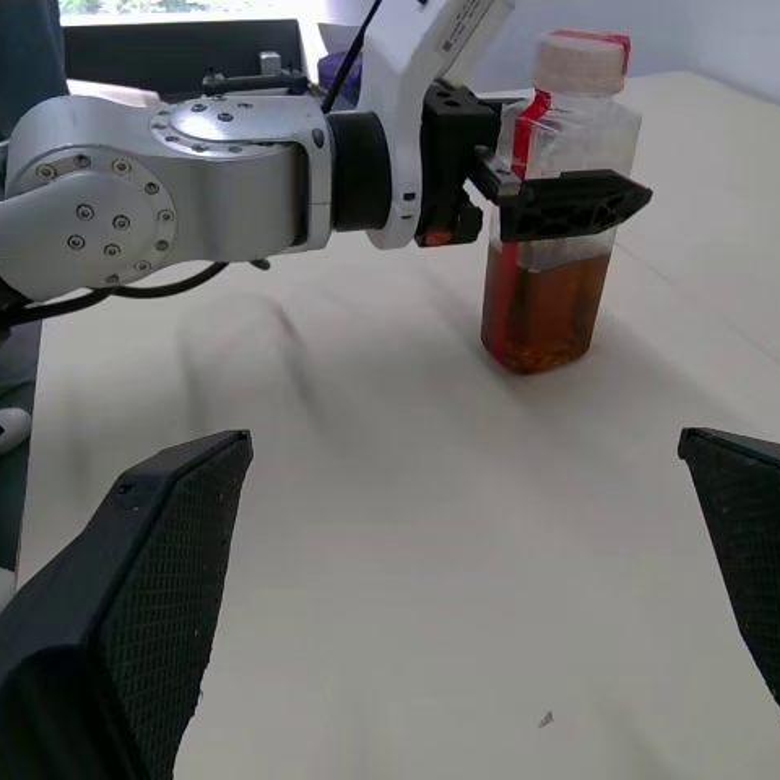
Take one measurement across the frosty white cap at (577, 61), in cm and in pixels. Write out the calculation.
True size ≈ 3.7 cm
Opposite edges: (535, 61), (628, 61)
Size in the image = 628 − 535 = 93 px
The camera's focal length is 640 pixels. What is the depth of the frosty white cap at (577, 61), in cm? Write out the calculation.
Distance from the camera = focal length × true size / size in the image = 640 × 3.7 / 93 = 25.5 cm
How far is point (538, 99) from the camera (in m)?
0.26
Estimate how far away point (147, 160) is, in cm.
22.8
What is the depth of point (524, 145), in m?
0.26
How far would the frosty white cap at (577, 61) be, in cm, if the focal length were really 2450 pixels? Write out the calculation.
Distance from the camera = focal length × true size / size in the image = 2450 × 3.7 / 93 = 97.5 cm
